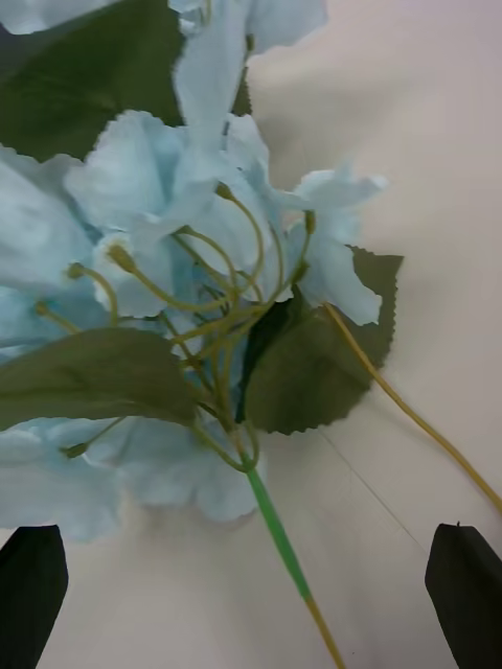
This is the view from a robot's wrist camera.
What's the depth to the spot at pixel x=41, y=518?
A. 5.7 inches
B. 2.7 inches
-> A
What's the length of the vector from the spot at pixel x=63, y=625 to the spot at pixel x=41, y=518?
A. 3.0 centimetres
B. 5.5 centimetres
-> B
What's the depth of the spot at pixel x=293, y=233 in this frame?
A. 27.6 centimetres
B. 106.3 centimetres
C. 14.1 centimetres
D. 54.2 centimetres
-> C
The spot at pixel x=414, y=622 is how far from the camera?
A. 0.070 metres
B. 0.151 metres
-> B
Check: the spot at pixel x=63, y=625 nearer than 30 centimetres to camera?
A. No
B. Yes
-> B
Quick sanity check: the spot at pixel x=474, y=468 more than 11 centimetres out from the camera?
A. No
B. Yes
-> B
